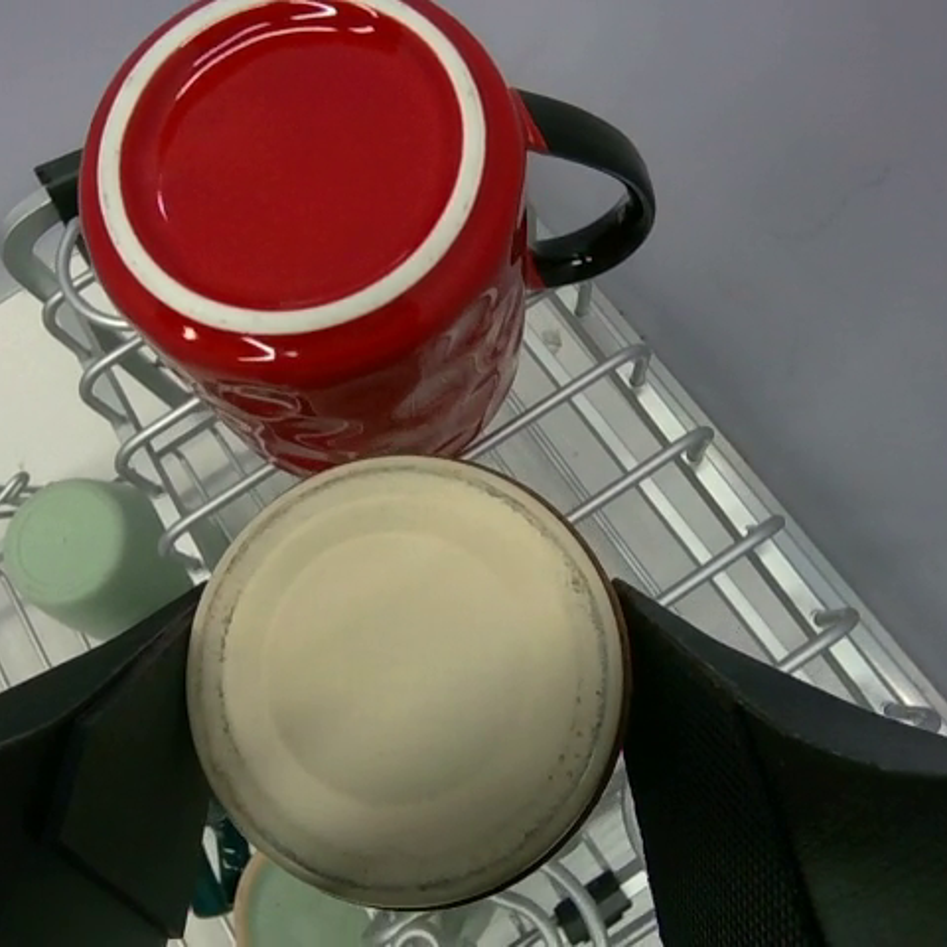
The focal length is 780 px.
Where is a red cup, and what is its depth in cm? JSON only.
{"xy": [302, 182], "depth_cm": 13.5}
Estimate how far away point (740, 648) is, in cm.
41.8
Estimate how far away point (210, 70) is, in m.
0.141
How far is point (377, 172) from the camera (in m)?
0.134
